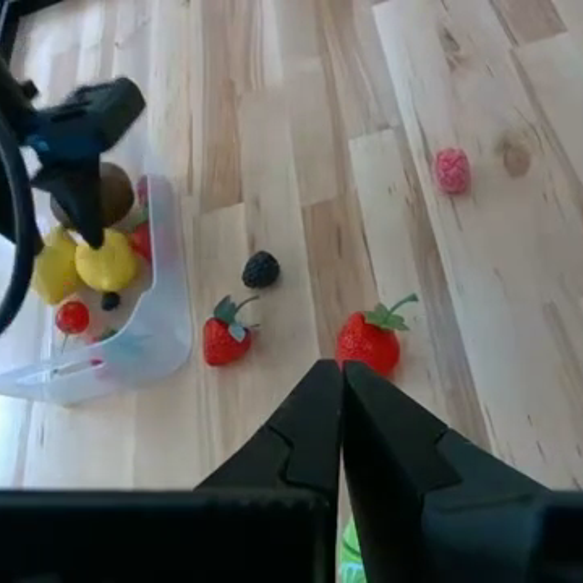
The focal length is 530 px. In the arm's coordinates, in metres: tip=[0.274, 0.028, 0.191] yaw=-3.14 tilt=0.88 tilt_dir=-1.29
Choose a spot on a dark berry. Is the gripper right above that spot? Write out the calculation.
Dark berry: at (261, 269)
Going straight down, the gripper lands at: (438, 499)
Gap right in the image ≈ -0.097 m
Gap up in the image ≈ 0.146 m
Image right, in the arm's axes = (cos(yaw), sin(yaw)) = (cos(-3.14), sin(-3.14)) = (-1.000, -0.002)
Image up, in the arm's axes = (-sin(yaw), cos(yaw)) = (0.002, -1.000)
Move = gap right * image right + gap up * image up = -0.097 * (-1.000, -0.002) + 0.146 * (0.002, -1.000) = (0.097, -0.146) m
Goal = tip + move = (0.274, 0.028) + (0.097, -0.146) = (0.371, -0.118) m
Distance to move = sqrt(0.097^2 + (-0.146)^2) = 0.175 m
Lined up (within 0.02 m)? 0.175 >= 0.02, so no
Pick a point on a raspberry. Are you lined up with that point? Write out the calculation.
Raspberry: at (452, 161)
Going straight down, the gripper lands at: (438, 499)
Gap right in the image ≈ 0.036 m
Gap up in the image ≈ 0.208 m
Image right, in the arm's axes = (cos(yaw), sin(yaw)) = (cos(-3.14), sin(-3.14)) = (-1.000, -0.002)
Image up, in the arm's axes = (-sin(yaw), cos(yaw)) = (0.002, -1.000)
Move = gap right * image right + gap up * image up = 0.036 * (-1.000, -0.002) + 0.208 * (0.002, -1.000) = (-0.036, -0.208) m
Goal = tip + move = (0.274, 0.028) + (-0.036, -0.208) = (0.238, -0.180) m
Distance to move = sqrt((-0.036)^2 + (-0.208)^2) = 0.211 m
Lined up (within 0.02 m)? 0.211 >= 0.02, so no
